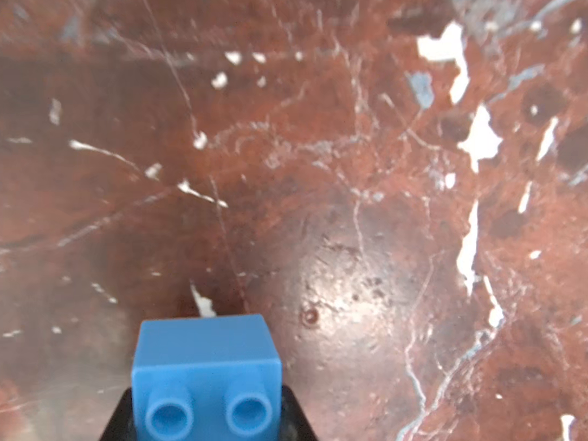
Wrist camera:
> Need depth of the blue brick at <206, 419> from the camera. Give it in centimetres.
7.8
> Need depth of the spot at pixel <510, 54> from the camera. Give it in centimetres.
10.1
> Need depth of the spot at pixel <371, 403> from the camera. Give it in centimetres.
12.0
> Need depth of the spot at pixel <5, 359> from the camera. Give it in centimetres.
9.3
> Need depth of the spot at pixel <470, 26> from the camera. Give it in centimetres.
9.7
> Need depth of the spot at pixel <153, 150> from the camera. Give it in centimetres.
8.8
